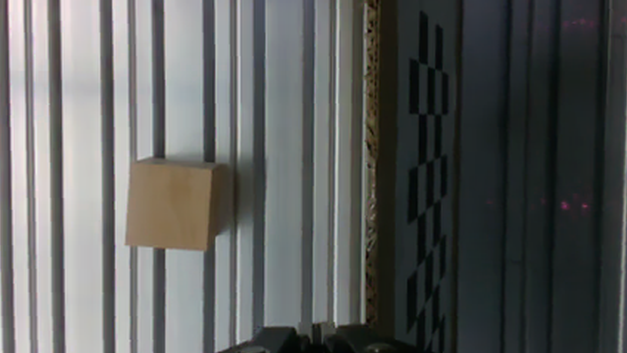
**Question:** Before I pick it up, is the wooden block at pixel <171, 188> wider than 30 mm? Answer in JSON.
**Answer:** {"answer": true}

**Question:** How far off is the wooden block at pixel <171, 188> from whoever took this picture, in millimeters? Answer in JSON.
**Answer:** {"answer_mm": 478}

